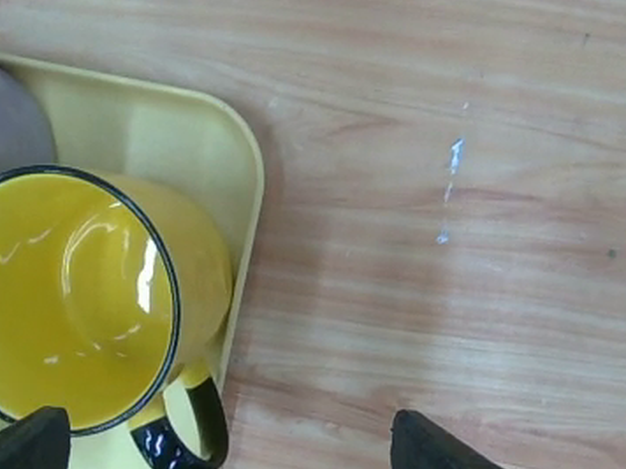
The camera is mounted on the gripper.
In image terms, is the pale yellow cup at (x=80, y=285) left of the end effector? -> yep
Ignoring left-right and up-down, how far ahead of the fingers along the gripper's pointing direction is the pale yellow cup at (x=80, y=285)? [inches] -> Approximately 4.8 in.
